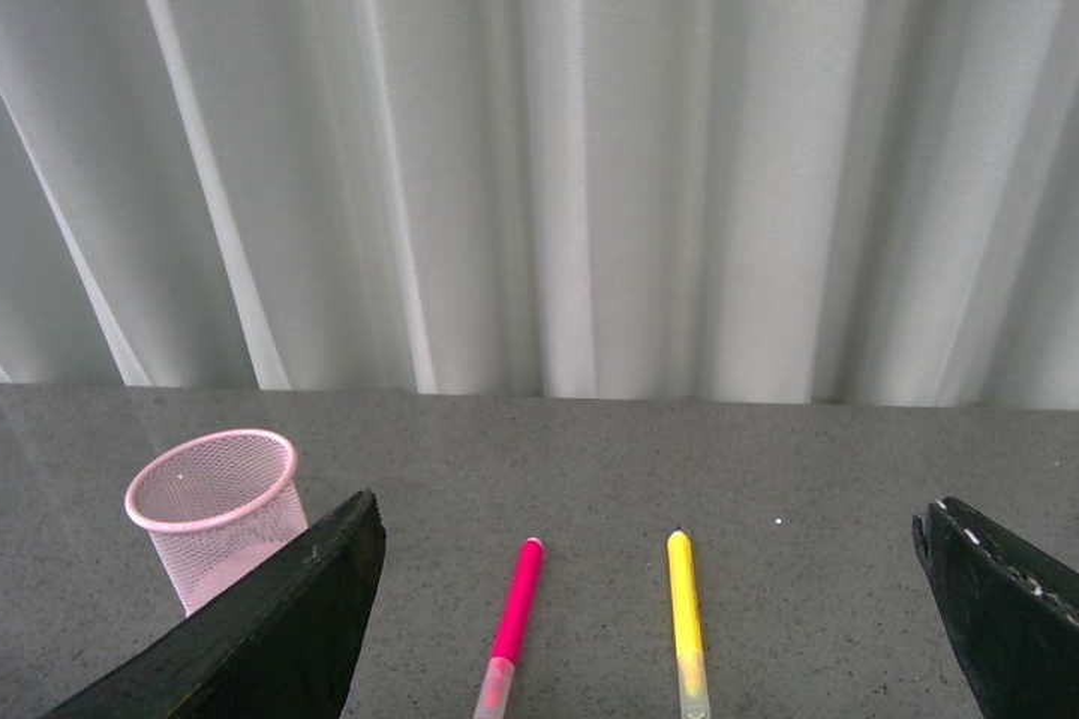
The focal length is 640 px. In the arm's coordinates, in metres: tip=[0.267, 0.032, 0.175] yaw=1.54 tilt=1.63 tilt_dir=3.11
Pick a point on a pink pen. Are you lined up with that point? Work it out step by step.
Pink pen: pixel (501, 665)
Where the gripper would land if lowered vertically: below the image
Gap right in the image ≈ -0.065 m
Gap up in the image ≈ 0.167 m
Image right, in the arm's axes = (cos(yaw), sin(yaw)) = (cos(1.54), sin(1.54)) = (0.031, 1.000)
Image up, in the arm's axes = (-sin(yaw), cos(yaw)) = (-1.000, 0.031)
Move = gap right × image right + gap up × image up = -0.065 × (0.031, 1.000) + 0.167 × (-1.000, 0.031) = (-0.169, -0.060) m
Target = tip + move = (0.267, 0.032) + (-0.169, -0.060) = (0.098, -0.028) m
Distance to move = √((-0.169)² + (-0.060)²) = 0.179 m
Lined up (within 0.02 m)? 0.179 ≥ 0.02, so no
